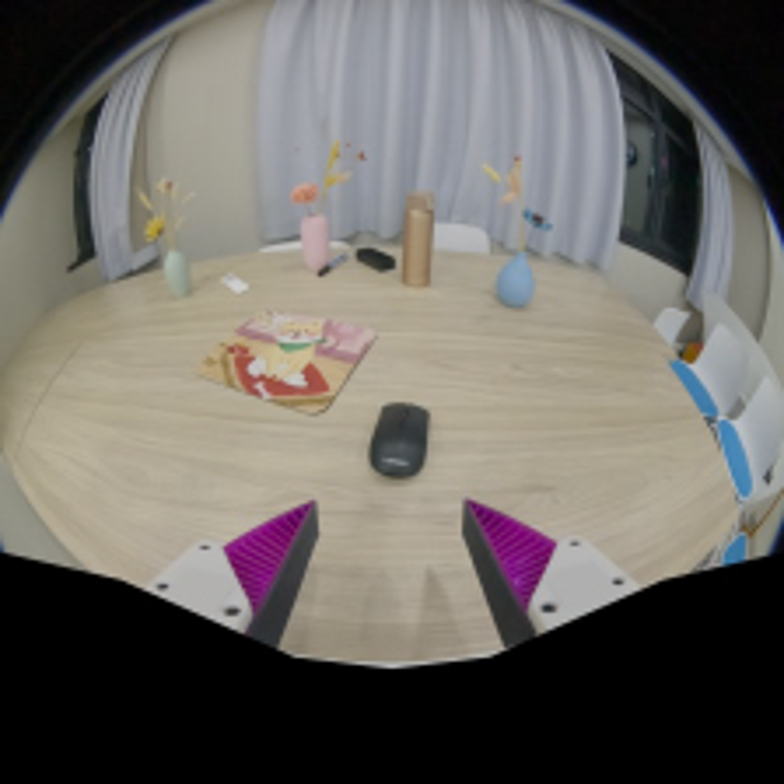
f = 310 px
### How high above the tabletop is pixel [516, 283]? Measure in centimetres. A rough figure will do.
About 7 centimeters.

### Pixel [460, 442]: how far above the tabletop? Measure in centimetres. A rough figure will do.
About 0 centimeters.

